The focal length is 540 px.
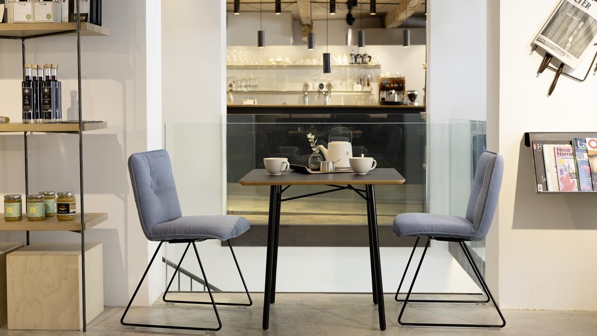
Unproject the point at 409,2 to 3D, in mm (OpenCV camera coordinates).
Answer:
(1852, -2780, 9117)

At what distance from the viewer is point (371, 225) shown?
2.79 meters

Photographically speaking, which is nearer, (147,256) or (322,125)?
(147,256)

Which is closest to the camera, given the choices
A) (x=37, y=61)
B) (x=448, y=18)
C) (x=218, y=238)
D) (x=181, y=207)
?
(x=218, y=238)

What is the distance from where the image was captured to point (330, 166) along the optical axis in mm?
2969

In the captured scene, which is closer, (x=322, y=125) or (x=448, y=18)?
(x=322, y=125)

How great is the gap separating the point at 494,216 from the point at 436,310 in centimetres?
65

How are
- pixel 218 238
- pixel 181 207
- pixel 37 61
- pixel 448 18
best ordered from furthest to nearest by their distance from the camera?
1. pixel 448 18
2. pixel 181 207
3. pixel 37 61
4. pixel 218 238

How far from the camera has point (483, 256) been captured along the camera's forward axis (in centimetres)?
361

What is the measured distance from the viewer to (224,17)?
581 cm

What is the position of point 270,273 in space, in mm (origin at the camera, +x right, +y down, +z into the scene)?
(-143, 543, 2803)

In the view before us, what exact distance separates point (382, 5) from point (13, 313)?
9.51 meters

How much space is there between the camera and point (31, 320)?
2826 mm

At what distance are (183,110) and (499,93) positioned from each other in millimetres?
3436

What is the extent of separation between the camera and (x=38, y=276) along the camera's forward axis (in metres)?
2.80

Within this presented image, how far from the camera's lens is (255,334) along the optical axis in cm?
275

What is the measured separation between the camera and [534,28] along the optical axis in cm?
306

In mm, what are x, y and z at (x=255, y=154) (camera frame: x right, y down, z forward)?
(-323, -105, 4098)

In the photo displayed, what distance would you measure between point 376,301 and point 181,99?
329 cm

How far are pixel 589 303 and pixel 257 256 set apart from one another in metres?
2.20

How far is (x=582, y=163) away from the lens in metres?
2.97

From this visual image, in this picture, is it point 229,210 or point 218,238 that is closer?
point 218,238

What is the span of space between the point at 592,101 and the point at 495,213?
0.82 metres
